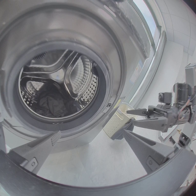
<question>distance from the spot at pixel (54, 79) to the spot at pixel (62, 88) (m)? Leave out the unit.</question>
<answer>0.085</answer>
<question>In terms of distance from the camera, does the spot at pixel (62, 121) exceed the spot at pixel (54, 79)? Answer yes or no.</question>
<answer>no</answer>
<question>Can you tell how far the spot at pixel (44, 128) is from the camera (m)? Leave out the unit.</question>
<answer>0.187</answer>
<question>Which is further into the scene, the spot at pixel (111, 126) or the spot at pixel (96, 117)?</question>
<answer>spot at pixel (111, 126)</answer>
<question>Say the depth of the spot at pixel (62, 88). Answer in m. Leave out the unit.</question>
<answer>0.405</answer>
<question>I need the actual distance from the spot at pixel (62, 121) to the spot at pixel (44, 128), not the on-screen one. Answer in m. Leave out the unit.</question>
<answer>0.096</answer>
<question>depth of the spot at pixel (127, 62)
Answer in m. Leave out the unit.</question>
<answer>0.208</answer>
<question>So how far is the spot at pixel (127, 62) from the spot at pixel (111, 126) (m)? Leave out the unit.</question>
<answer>0.647</answer>
